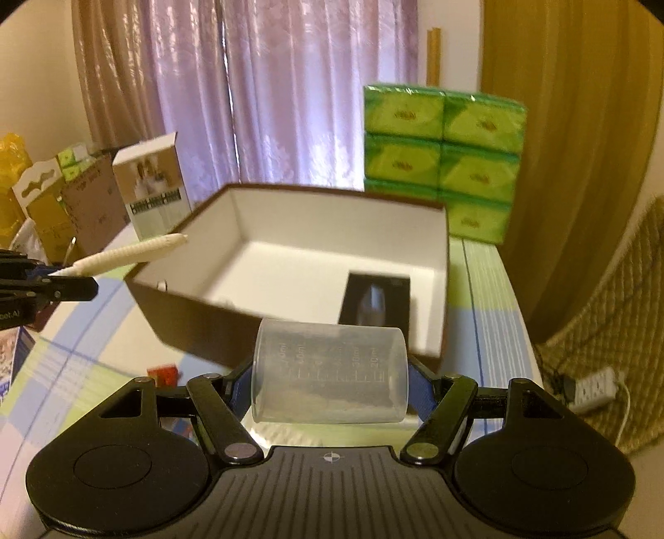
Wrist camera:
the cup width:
42 millimeters.
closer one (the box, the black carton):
The box.
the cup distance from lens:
122 millimeters.
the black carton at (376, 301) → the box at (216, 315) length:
180 millimeters.
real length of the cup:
64 millimeters.
